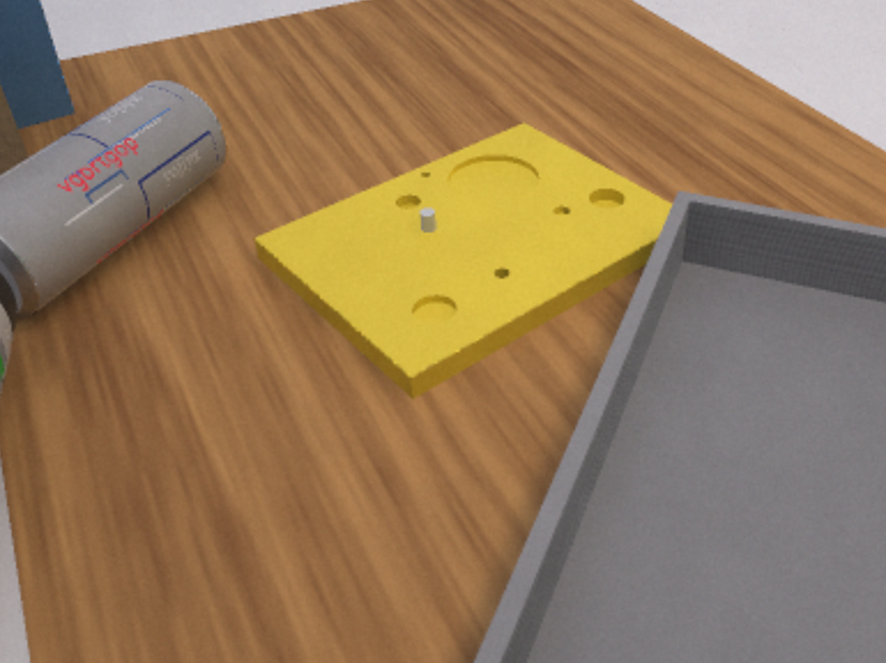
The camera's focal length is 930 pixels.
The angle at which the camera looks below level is 41 degrees.
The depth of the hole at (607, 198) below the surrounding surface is 0.7 cm.
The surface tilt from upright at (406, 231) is 90 degrees.
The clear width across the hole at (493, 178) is 4.5 cm.
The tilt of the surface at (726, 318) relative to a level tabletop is 0 degrees.
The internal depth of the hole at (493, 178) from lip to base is 0.3 cm.
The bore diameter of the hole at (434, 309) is 1.9 cm.
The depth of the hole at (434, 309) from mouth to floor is 0.4 cm.
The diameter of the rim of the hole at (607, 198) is 1.7 cm.
